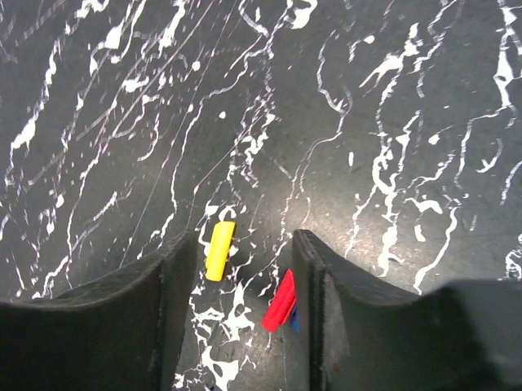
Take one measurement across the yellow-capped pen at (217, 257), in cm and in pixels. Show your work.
Physical size: about 4.1 cm
Edges: (212, 280), (225, 221)
Size in pixels = sqrt((225 - 212)^2 + (280 - 221)^2) = 60 px
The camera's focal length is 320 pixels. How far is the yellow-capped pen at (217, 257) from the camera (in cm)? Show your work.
Distance = focal length * physical size / size in pixels = 320 * 4.1 / 60 = 21.9 cm
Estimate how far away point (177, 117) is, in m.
0.252
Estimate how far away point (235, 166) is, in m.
0.240
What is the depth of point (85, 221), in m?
0.248
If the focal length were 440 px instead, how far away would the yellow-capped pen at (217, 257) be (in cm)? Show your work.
Distance = focal length * physical size / size in pixels = 440 * 4.1 / 60 = 30.1 cm
